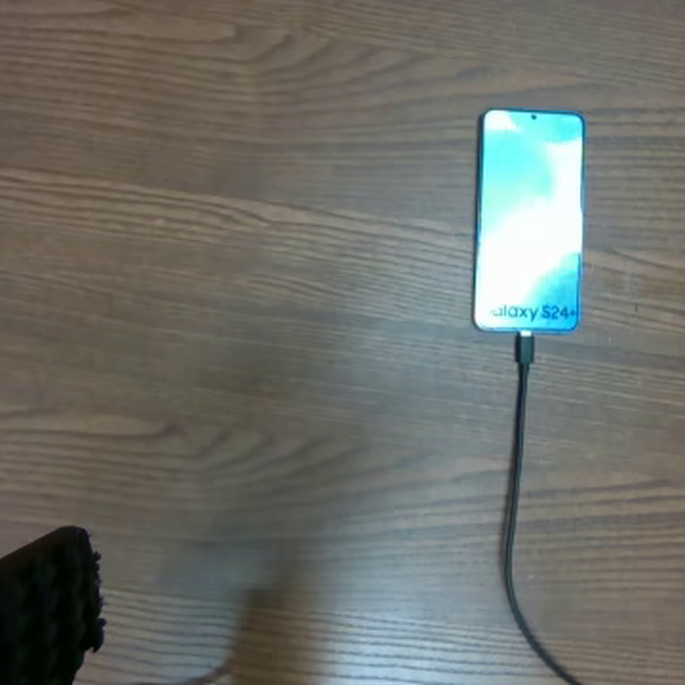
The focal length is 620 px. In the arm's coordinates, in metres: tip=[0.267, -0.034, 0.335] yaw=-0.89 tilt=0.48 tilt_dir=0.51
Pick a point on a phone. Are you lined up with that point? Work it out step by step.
Phone: at (531, 141)
Going straight down, the gripper lands at: (350, 401)
Error right in the picture ≈ 0.127 m
Error up in the picture ≈ 0.185 m
Picture right, in the arm's axes = (cos(yaw), sin(yaw)) = (cos(-0.89), sin(-0.89)) = (0.629, -0.777)
Picture up, in the arm's axes = (-sin(yaw), cos(yaw)) = (0.777, 0.629)
Move = error right × picture right + error up × picture up = 0.127 × (0.629, -0.777) + 0.185 × (0.777, 0.629) = (0.224, 0.018) m
Target = tip + move = (0.267, -0.034) + (0.224, 0.018) = (0.491, -0.016) m
Length of the move = √(0.224² + 0.018²) = 0.225 m
Lined up (within 0.02 m)? 0.225 ≥ 0.02, so no
